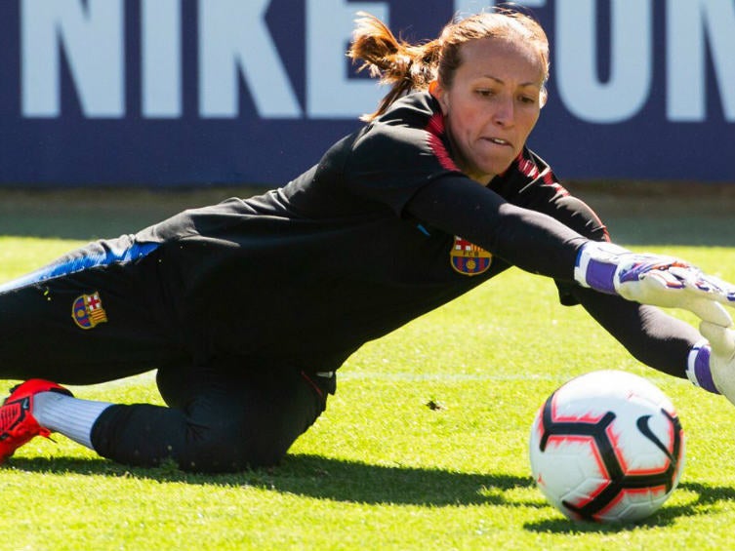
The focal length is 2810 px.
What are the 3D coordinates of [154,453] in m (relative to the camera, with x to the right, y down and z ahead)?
(-0.66, 0.55, 8.74)

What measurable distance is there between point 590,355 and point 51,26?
40.3 ft

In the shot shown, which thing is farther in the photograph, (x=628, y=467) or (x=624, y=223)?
(x=624, y=223)

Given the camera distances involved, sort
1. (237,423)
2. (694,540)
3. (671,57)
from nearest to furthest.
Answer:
(694,540) → (237,423) → (671,57)

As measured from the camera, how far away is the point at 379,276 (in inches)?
345

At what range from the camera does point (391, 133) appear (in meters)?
8.27

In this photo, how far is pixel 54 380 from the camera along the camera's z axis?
974 centimetres

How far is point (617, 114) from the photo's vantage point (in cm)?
2401

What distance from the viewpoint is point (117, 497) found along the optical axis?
7954 mm

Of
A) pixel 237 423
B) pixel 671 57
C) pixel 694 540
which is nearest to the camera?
pixel 694 540

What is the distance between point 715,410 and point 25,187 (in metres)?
15.7

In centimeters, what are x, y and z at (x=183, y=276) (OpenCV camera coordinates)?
(-60, 0, 922)

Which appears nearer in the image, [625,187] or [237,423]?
[237,423]

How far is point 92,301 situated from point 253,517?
6.39 feet

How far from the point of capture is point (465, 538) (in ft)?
23.5

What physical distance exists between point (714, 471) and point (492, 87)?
1421mm

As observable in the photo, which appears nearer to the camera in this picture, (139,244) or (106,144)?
(139,244)

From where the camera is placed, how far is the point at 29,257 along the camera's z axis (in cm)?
1944

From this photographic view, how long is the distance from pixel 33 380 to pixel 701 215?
15.8 meters

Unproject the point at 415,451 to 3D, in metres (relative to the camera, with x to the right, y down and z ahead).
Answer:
(0.16, 0.59, 9.51)

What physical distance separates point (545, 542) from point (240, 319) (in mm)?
2365

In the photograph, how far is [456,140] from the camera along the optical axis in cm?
867

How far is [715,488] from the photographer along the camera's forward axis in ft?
27.4
